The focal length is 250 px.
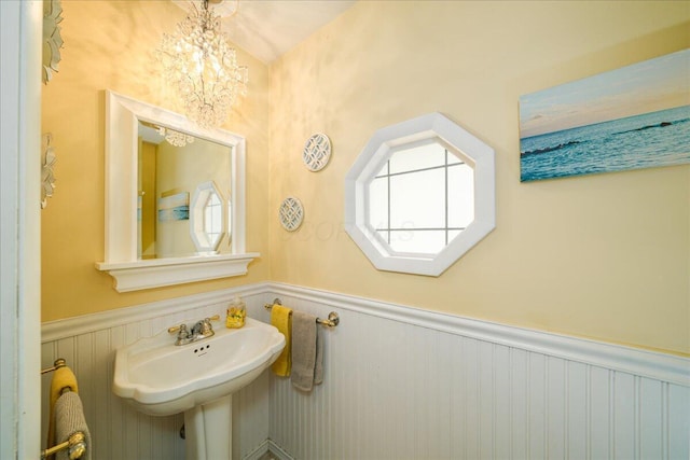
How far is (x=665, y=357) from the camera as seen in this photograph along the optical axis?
2.18ft

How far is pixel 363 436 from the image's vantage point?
1208 millimetres

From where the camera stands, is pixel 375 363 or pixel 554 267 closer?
pixel 554 267

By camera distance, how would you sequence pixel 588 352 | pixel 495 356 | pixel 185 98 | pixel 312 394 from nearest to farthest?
pixel 588 352
pixel 495 356
pixel 185 98
pixel 312 394

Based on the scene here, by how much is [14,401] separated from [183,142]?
1.21 meters

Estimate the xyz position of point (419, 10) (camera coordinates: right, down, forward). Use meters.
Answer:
(0.32, -0.95, 1.07)

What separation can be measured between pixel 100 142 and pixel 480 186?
151cm

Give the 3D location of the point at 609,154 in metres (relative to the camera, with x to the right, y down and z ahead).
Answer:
(0.77, -0.22, 0.72)

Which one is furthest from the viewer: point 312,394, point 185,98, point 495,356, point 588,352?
point 312,394

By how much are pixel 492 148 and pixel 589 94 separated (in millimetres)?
275

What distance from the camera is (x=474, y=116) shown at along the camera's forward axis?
3.09ft

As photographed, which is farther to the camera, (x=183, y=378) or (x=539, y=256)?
(x=183, y=378)

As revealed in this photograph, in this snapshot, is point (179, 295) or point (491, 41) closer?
point (491, 41)

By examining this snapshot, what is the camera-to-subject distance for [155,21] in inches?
46.1

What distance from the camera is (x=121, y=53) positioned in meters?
1.06

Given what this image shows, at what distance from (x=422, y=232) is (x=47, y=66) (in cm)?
130

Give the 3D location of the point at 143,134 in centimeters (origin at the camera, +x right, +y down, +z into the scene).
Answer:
(-90, -43, 112)

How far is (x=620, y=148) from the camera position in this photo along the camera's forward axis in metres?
0.70

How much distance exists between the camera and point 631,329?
71 centimetres

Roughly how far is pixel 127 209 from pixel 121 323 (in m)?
0.49

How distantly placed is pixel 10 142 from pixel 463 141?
43.4 inches

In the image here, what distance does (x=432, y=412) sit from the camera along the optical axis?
1032mm

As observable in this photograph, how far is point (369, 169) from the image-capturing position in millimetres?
1241
